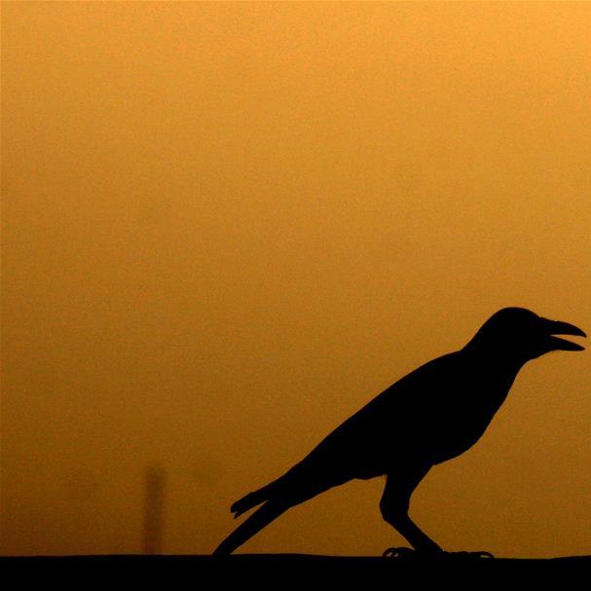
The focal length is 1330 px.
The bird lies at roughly 1.20 m from the camera.
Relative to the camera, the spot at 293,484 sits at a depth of 1.19 m.
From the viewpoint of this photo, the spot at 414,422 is 1.20 m away.
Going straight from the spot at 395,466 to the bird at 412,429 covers 0.04 m.
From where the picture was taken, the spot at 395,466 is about 1.20 m away.
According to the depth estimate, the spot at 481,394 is 1.20 m from the camera.
